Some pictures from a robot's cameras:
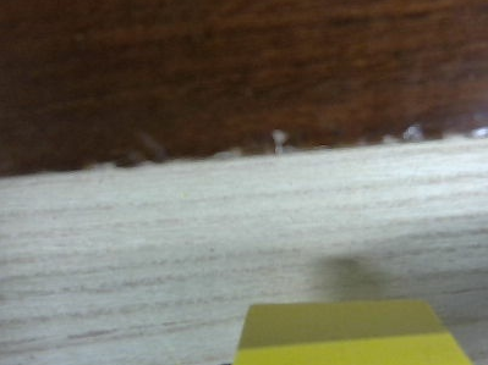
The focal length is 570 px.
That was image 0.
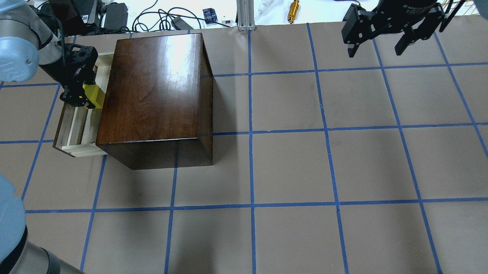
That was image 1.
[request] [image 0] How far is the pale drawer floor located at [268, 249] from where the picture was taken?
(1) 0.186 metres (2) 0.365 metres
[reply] 1
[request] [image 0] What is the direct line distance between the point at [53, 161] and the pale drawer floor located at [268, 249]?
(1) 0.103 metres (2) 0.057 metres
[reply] 1
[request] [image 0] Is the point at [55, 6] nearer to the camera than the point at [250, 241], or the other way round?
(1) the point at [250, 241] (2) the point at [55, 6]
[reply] 2
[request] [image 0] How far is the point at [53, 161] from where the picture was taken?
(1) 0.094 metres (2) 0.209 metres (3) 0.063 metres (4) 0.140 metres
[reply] 1
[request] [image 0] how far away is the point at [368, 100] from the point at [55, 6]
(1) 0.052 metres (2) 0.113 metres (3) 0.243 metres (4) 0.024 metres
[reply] 1
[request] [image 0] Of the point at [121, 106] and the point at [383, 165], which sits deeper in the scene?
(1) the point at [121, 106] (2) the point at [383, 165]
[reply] 2
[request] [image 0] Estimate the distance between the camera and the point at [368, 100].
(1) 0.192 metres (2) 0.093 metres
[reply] 2
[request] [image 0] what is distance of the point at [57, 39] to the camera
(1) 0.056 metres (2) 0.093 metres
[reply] 2
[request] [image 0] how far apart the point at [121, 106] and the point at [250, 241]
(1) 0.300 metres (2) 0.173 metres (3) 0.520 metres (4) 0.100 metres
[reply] 4
